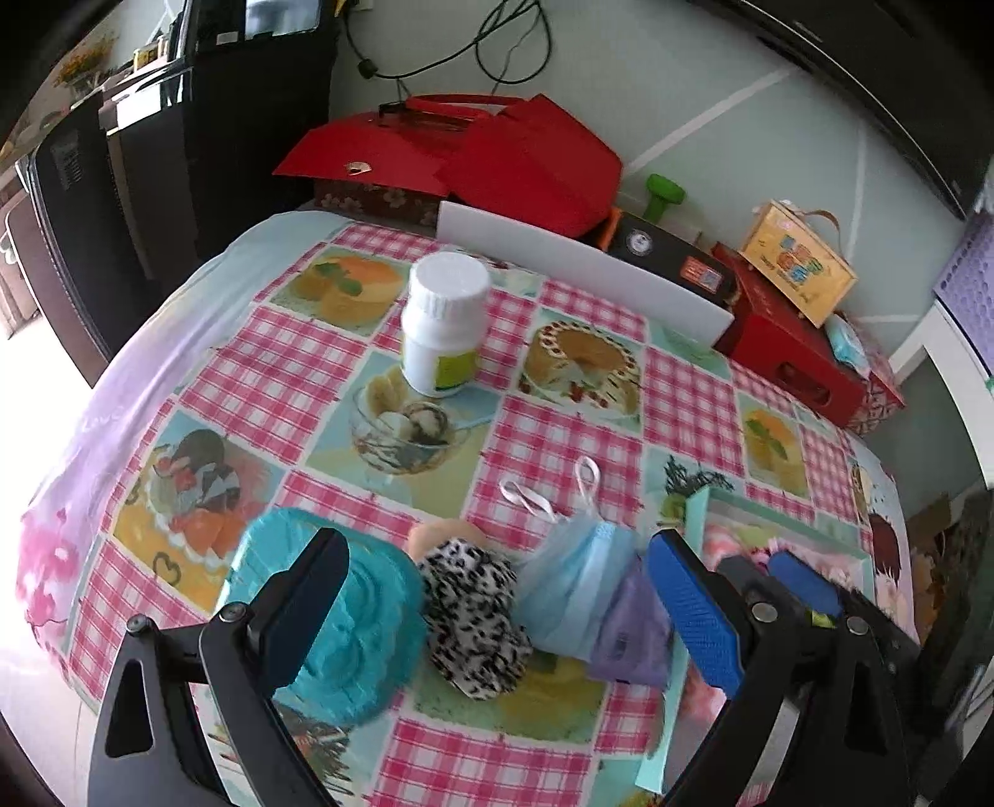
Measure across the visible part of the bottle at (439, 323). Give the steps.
Actual size ≈ 5.7 cm
Opposite edges: (401, 321), (487, 327)
Size in pixels = √((487 - 401)² + (327 - 321)²) = 86 px
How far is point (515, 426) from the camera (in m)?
0.29
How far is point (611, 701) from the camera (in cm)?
18.9
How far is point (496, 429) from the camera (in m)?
0.29
